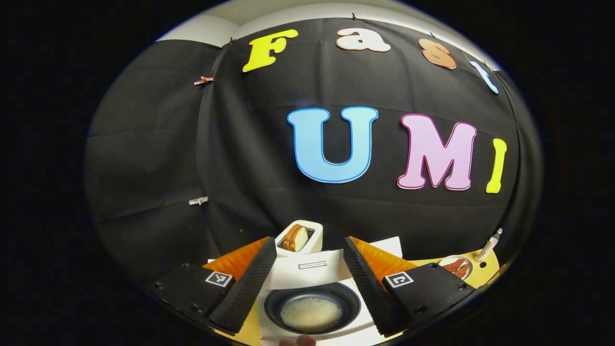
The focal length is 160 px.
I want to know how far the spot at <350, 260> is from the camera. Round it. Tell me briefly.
That's 12 centimetres.
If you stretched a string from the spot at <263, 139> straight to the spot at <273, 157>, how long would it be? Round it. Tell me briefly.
~9 centimetres
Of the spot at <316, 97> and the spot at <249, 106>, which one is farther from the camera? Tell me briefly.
The spot at <249, 106> is further.
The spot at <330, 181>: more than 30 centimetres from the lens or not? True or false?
true
